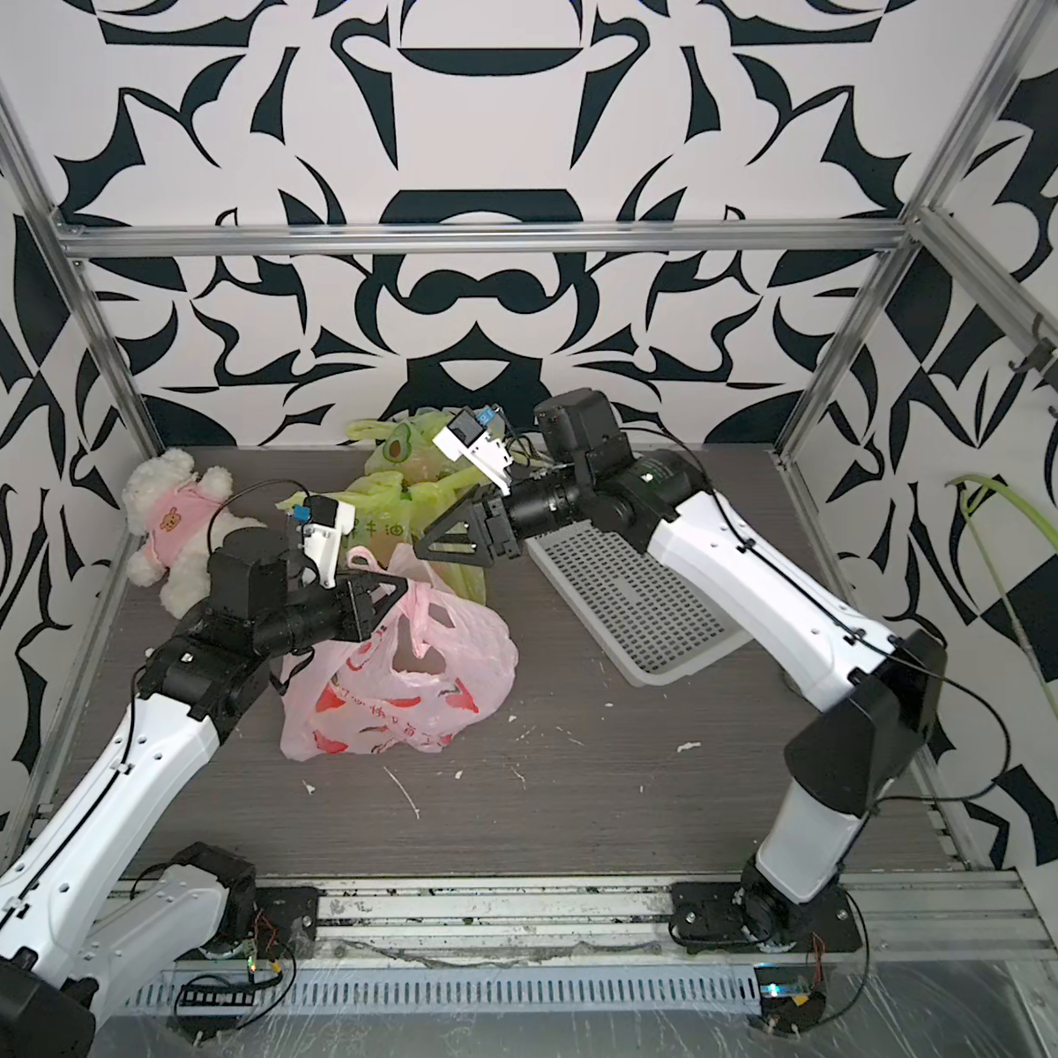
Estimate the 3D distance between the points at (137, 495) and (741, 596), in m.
0.872
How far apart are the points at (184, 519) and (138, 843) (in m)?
0.613
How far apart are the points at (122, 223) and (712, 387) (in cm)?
98.2
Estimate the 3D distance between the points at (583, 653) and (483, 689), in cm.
26.1
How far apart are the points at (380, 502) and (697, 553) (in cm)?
45.1
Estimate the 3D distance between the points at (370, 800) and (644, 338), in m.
0.822
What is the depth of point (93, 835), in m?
0.440
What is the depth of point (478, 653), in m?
0.741
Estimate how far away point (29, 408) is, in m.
0.908
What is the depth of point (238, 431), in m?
1.240
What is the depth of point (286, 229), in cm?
95.1
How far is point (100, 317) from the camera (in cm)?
104.3
